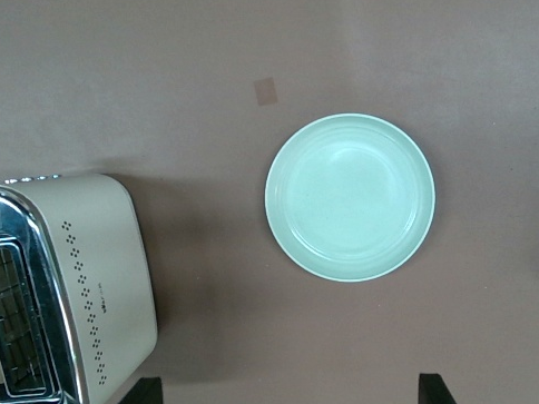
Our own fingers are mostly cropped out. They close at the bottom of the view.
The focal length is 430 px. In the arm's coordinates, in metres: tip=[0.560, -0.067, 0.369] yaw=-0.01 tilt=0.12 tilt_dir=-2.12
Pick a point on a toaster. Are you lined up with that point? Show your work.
Toaster: pixel (54, 260)
Where the gripper would land: (331, 214)
Error right in the image ~ -0.238 m
Error up in the image ~ -0.008 m
Image right, in the arm's axes = (cos(yaw), sin(yaw)) = (cos(-0.01), sin(-0.01)) = (1.000, -0.010)
Image up, in the arm's axes = (-sin(yaw), cos(yaw)) = (0.010, 1.000)
Move = error right * image right + error up * image up = -0.238 * (1.000, -0.010) + (-0.008) * (0.010, 1.000) = (-0.238, -0.006) m
Goal = tip + move = (0.560, -0.067) + (-0.238, -0.006) = (0.322, -0.073) m
Distance to move = sqrt((-0.238)**2 + (-0.006)**2) = 0.238 m
Lined up (within 0.02 m)? 0.238 >= 0.02, so no
